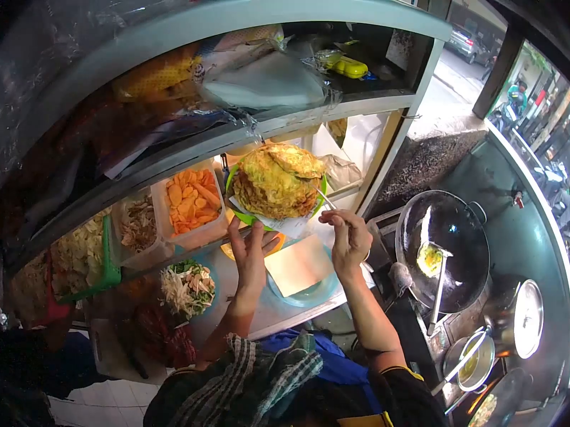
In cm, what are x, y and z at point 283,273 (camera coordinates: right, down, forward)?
(-0.6, 18.2, 65.0)

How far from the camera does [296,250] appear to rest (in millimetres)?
664

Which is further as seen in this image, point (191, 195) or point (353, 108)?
point (191, 195)

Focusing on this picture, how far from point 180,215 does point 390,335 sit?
0.500 meters

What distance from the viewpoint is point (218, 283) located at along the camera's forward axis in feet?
2.132

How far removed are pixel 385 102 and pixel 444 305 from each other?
72.9cm

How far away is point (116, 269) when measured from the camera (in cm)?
37.6

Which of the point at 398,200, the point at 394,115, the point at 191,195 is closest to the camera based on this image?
the point at 394,115

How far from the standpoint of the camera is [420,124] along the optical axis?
0.527 m

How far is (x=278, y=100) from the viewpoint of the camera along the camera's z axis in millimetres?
202

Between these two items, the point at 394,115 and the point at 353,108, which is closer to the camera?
the point at 353,108

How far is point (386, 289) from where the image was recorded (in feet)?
2.521

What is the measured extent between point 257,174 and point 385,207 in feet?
2.104

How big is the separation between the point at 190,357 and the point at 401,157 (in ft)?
2.908

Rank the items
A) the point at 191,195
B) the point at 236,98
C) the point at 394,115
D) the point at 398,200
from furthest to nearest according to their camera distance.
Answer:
1. the point at 398,200
2. the point at 191,195
3. the point at 394,115
4. the point at 236,98

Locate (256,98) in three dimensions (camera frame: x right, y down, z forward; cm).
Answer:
(-3.0, -11.8, 20.2)

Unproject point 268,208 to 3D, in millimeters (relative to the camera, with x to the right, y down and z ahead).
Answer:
(-31, -9, 428)

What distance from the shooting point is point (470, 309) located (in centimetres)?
59.0

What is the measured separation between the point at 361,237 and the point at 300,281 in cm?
39.0

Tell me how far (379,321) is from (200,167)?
52.3cm

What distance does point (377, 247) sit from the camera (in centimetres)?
75.9

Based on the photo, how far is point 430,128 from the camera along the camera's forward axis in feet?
1.722
